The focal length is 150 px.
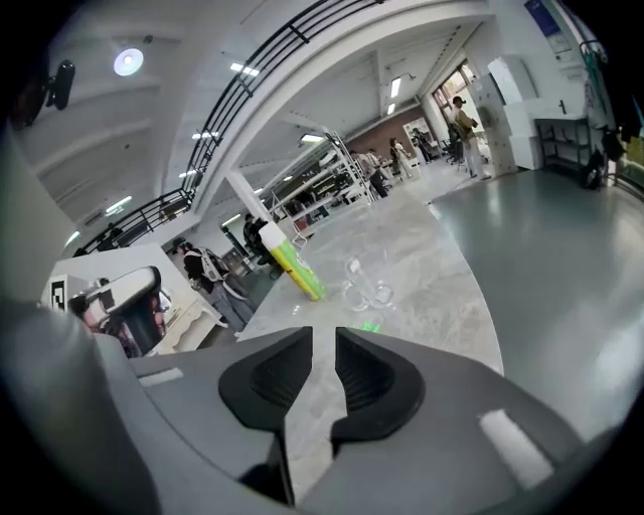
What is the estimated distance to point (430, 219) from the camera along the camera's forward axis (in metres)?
0.41

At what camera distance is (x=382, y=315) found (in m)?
0.27

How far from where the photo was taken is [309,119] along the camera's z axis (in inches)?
115.74

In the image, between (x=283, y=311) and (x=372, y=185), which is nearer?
(x=283, y=311)

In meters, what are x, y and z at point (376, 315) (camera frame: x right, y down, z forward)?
(0.101, 0.119, 0.275)

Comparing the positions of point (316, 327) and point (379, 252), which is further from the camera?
point (379, 252)

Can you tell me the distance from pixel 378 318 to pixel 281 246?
0.852 ft

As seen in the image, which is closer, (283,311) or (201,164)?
(283,311)

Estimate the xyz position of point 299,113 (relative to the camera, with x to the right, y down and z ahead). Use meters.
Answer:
(-0.541, -3.012, 2.535)

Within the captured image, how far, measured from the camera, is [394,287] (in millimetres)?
305

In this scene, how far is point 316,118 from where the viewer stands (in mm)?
3109

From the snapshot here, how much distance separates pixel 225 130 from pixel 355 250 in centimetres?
396.9

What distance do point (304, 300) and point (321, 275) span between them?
10.8cm

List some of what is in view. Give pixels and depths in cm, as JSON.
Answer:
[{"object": "green stick", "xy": [369, 326], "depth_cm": 26.4}, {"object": "cup", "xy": [366, 287], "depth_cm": 35.3}]

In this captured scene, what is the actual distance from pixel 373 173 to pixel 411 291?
360.3 cm

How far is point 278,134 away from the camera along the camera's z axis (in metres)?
2.94

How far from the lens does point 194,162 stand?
300.9 cm

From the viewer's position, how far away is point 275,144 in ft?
10.82
